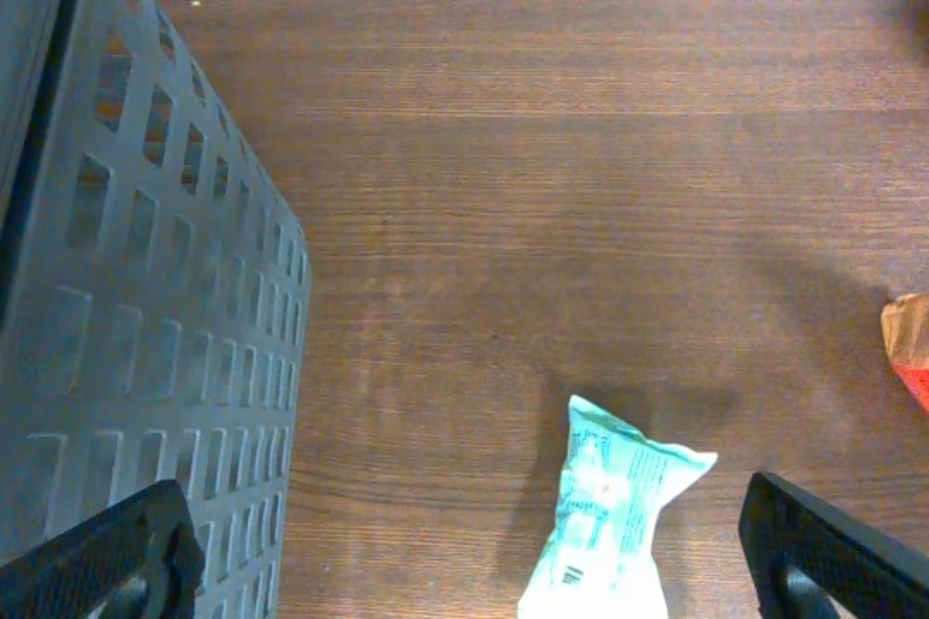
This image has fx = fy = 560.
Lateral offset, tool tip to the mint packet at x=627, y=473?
8.7 cm right
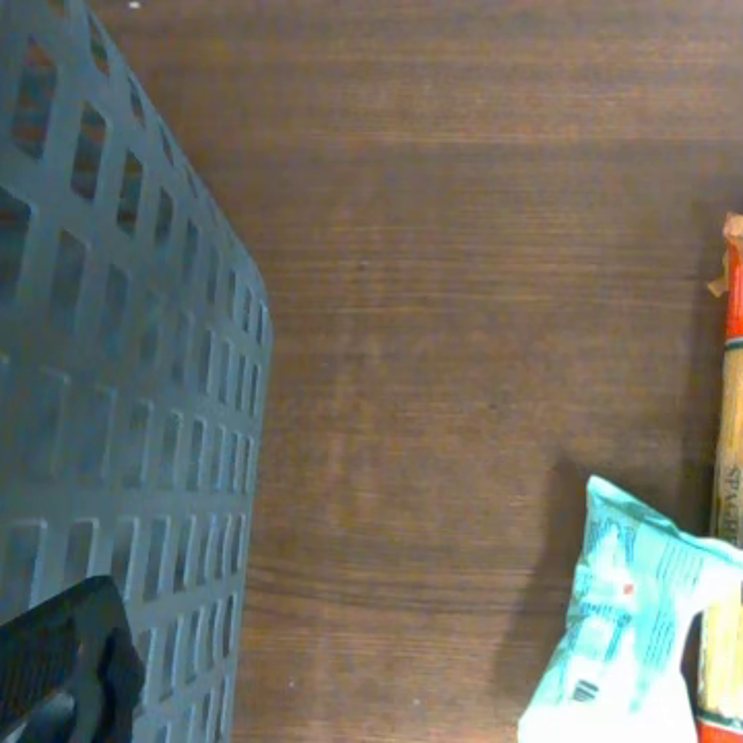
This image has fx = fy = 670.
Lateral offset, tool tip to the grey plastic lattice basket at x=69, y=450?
10.1 cm left
